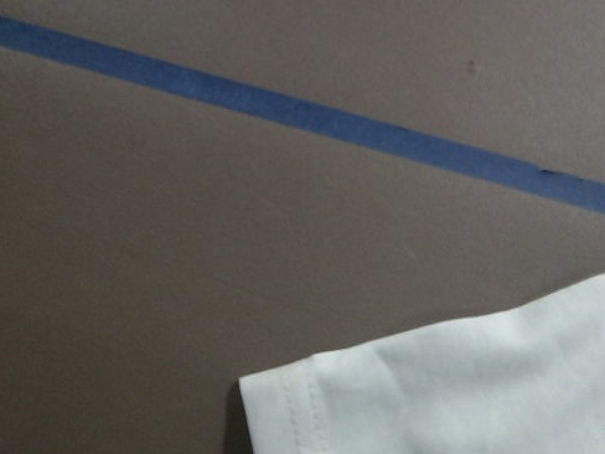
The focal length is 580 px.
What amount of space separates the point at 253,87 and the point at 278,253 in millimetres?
54

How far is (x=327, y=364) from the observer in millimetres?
161

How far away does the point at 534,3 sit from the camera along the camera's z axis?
0.660 feet

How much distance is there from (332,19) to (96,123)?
0.273 feet

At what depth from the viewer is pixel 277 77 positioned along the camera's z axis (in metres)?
0.184

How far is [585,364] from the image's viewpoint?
0.170 meters

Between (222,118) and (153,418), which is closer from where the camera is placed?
(153,418)

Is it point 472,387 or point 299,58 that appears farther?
point 299,58

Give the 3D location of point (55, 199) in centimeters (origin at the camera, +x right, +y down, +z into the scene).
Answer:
(-7.3, -0.8, 16.6)

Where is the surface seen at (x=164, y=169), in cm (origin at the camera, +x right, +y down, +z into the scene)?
(-4.2, -1.7, 17.2)

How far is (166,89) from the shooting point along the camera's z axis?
17.9cm

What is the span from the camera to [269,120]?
0.590 feet

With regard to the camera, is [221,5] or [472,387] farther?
[221,5]

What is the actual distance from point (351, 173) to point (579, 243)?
73mm

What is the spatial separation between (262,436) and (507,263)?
0.088 metres

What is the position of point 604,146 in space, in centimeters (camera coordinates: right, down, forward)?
(9.7, -2.6, 19.0)

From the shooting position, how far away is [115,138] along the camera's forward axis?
0.173 m

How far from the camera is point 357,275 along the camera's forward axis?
0.171 metres

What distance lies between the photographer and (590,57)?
0.650 feet

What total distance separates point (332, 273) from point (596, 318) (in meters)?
0.079
